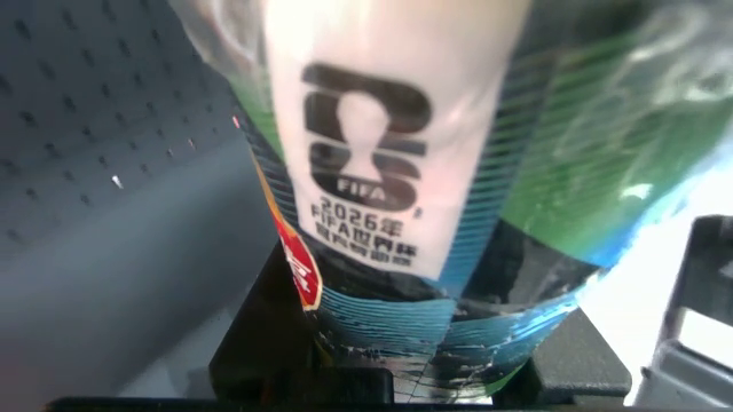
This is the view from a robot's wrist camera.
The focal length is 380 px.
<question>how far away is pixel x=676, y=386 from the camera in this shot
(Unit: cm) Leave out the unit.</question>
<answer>36.1</answer>
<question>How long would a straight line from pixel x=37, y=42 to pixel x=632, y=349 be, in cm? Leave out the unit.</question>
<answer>56.1</answer>
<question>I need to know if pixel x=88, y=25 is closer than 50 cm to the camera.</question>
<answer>yes</answer>
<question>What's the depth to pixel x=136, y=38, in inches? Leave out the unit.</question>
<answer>10.1</answer>
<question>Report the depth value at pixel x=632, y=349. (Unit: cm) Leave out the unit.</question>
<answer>39.0</answer>
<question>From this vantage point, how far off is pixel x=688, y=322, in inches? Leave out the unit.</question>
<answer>14.8</answer>
